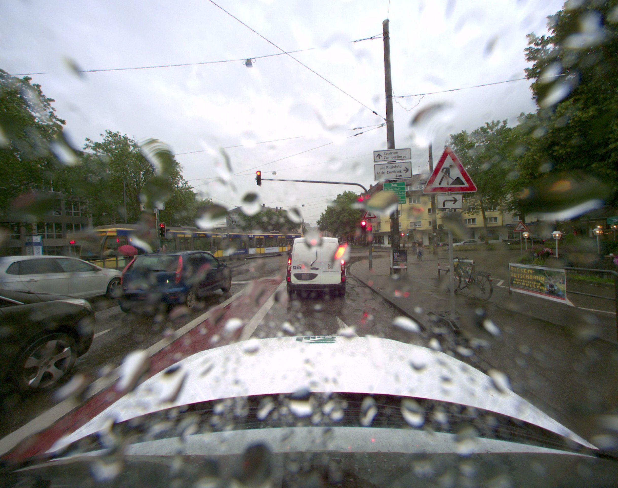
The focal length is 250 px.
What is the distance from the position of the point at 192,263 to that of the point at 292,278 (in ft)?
8.53

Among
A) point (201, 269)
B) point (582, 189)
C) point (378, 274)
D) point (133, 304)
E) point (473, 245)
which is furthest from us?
point (473, 245)

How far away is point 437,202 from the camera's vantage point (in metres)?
3.79

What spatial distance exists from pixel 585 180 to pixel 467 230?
4106cm

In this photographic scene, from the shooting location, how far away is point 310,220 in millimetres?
6928

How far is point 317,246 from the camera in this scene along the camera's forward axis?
23.0 ft

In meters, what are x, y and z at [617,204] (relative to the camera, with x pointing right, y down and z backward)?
(21.49, -2.69, -16.76)

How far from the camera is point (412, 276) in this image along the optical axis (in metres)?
11.3

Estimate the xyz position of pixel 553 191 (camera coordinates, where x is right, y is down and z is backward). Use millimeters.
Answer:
(15169, -3199, -14963)

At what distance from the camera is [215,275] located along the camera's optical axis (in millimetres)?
7313

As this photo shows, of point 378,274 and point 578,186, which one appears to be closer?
point 378,274

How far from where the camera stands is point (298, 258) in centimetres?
701

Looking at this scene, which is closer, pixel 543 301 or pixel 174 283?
pixel 174 283

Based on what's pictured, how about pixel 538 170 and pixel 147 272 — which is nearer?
pixel 147 272

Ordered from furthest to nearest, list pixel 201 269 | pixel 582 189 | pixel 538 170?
pixel 538 170 → pixel 582 189 → pixel 201 269

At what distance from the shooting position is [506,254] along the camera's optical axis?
23.4 meters

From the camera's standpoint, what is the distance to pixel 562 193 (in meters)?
14.8

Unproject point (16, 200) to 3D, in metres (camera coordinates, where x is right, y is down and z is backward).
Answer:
(-34.91, -5.10, -29.80)

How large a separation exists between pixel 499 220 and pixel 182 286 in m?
61.8

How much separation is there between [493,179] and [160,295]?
3385cm

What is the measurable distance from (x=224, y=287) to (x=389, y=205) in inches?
318

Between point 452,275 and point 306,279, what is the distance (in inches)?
177

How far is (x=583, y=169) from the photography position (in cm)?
1325
